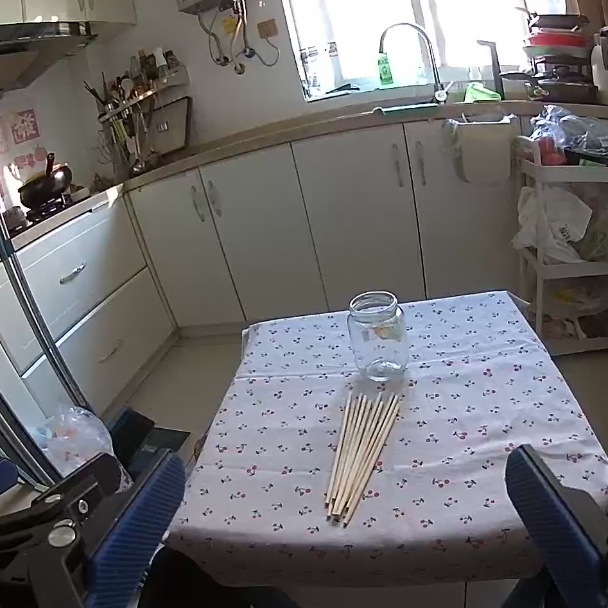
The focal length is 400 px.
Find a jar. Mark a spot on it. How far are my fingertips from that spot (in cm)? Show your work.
Where the fingertips would meet: pixel (349, 451), depth ≈ 12.9 cm
Jar: pixel (376, 325), depth ≈ 54.2 cm
Ahead = object depth − fingertip depth = 54.2 − 12.9 = 41.3 cm
Right of the fingertips ≈ 4.1 cm
Down from the fingertips ≈ -6.0 cm
Distance = √(ahead² + right² + down²) = √(41.3² + 4.1² + (-6.0)²) = 41.9 cm
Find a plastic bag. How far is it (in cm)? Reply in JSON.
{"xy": [73, 435], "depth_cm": 74.1}
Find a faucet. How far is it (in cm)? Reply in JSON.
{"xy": [440, 94], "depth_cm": 130.2}
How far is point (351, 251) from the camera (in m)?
1.376
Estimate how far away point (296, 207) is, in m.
1.316
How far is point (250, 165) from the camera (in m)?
1.251
